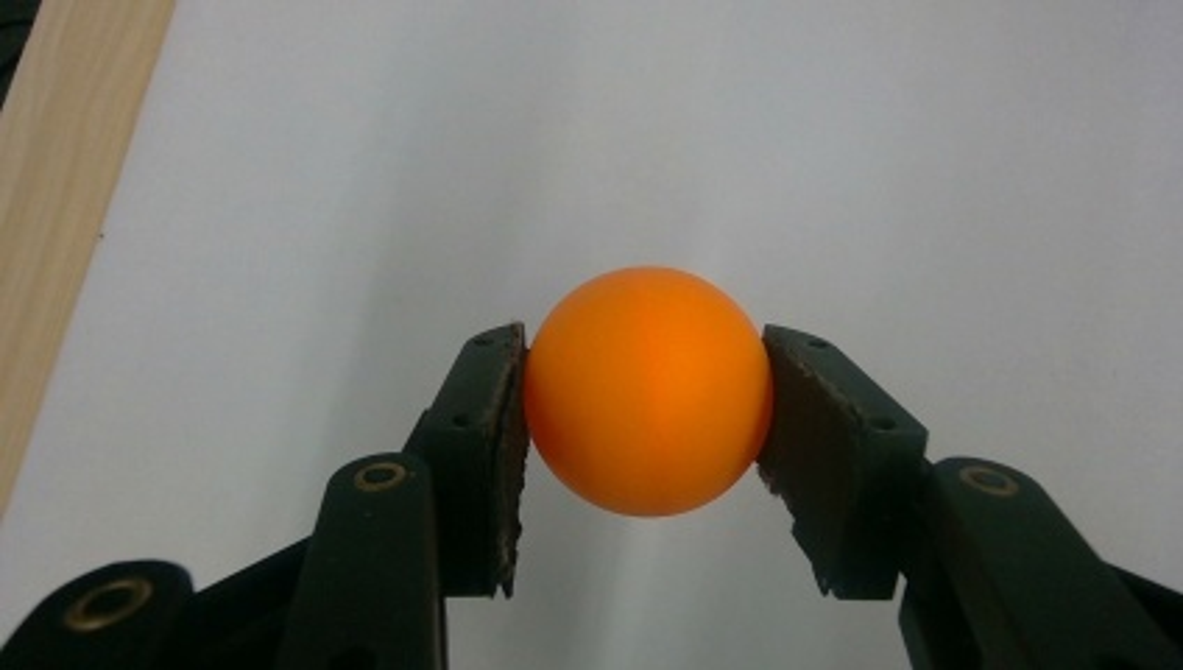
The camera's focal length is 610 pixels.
The orange ball measures 0.035 meters across.
The camera sees the orange ball at a depth of 0.079 meters.
